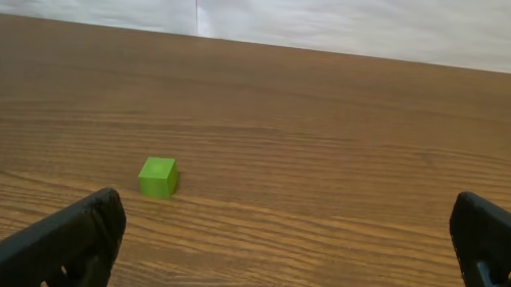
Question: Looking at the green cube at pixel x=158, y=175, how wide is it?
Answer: Roughly 3.5cm

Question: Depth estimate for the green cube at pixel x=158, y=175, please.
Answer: Roughly 30.8cm

